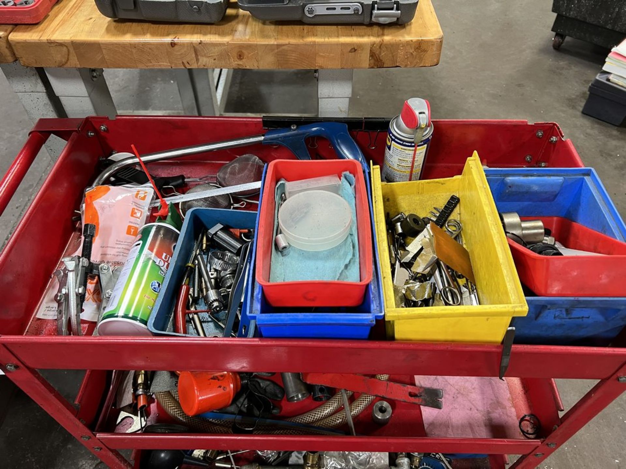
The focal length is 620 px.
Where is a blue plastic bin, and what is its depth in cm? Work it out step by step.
Pixel: (320, 316)
Opposite edges: (242, 323), (381, 294)
Span in pixels = sqrt((381 - 242)^2 + (323 - 294)^2) = 142 px
Physical span ≈ 15.4 cm
Depth = focal length * physical span / span in pixels = 620 * 15.4 / 142 = 67.2 cm
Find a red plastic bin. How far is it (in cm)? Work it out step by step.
Pixel: (266, 239)
Opposite edges: (310, 161), (315, 305)
Span in pixels = sqrt((315 - 310)^2 + (305 - 161)^2) = 144 px
Physical span ≈ 16.4 cm
Depth = focal length * physical span / span in pixels = 620 * 16.4 / 144 = 70.6 cm
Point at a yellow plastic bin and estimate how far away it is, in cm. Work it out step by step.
Pixel: (481, 256)
Opposite edges: (430, 179), (475, 341)
Span in pixels = sqrt((475 - 430)^2 + (341 - 179)^2) = 168 px
Physical span ≈ 19.1 cm
Depth = focal length * physical span / span in pixels = 620 * 19.1 / 168 = 70.5 cm
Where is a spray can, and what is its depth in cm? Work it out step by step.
Pixel: (141, 278)
Opposite edges: (115, 334), (172, 206)
Span in pixels = sqrt((172 - 115)^2 + (334 - 206)^2) = 140 px
Physical span ≈ 17.4 cm
Depth = focal length * physical span / span in pixels = 620 * 17.4 / 140 = 77.1 cm
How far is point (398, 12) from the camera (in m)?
0.807
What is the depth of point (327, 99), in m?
0.940
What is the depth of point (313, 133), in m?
0.909
